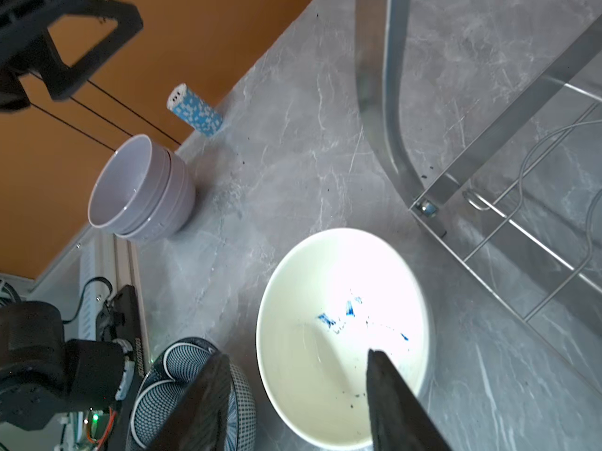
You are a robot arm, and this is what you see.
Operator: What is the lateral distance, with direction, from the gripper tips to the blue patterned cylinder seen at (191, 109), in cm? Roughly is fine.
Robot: 15 cm to the left.
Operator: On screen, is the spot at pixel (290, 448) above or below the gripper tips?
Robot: Below.
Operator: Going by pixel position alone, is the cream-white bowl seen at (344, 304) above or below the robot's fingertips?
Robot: Above.
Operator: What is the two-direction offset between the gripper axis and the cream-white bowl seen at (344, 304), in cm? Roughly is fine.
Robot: 4 cm to the right / 10 cm down.
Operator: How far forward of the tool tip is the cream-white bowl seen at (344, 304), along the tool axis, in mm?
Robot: 126 mm.
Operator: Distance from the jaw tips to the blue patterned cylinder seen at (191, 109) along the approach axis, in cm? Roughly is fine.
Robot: 37 cm.
